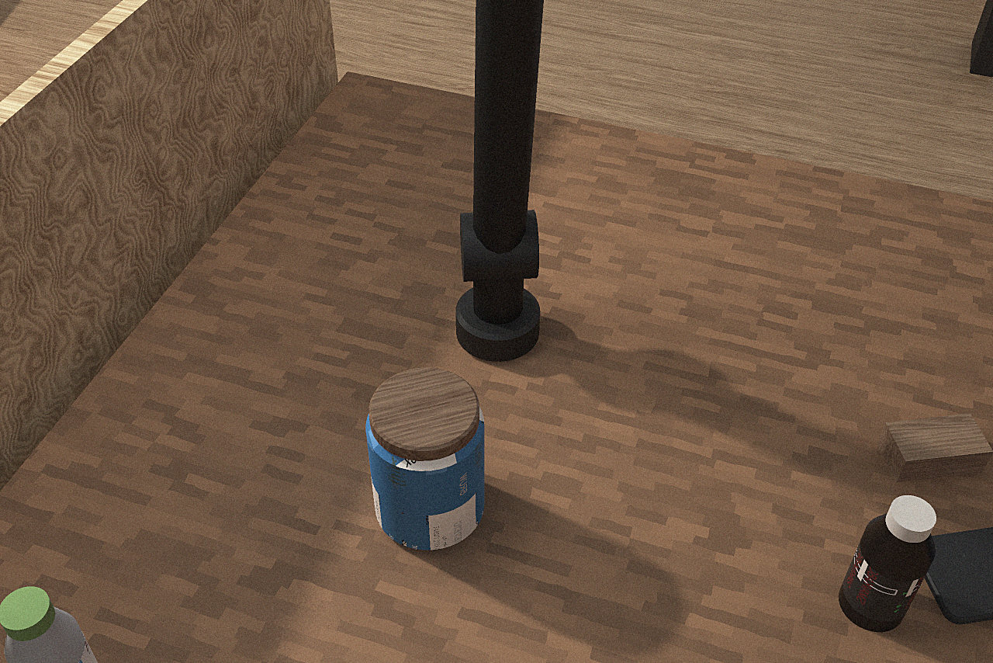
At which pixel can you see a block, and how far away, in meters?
[934, 447], 0.893 meters

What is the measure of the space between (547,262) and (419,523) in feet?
1.19

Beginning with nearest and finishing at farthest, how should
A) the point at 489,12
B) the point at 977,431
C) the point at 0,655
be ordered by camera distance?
the point at 489,12
the point at 0,655
the point at 977,431

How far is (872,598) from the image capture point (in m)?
0.78

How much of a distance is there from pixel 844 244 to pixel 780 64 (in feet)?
6.24

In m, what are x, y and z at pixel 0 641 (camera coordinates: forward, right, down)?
(0.794, -0.358, 0.224)

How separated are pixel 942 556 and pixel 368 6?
2.57 meters

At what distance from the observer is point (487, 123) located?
2.596ft

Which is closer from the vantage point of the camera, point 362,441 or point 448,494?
point 448,494

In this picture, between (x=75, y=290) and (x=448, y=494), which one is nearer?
(x=448, y=494)

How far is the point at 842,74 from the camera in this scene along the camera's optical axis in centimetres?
284.1

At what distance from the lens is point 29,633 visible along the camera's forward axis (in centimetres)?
66.2

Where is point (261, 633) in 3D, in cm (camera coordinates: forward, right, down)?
(80.0, -17.1, 22.0)

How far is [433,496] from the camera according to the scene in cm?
79.7

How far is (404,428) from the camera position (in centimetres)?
77.7

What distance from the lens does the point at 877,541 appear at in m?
0.76

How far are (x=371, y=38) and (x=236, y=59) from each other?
74.82 inches

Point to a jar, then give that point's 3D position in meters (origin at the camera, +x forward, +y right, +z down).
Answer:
(427,457), at (0.771, -0.049, 0.088)

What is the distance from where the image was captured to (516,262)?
3.023 ft
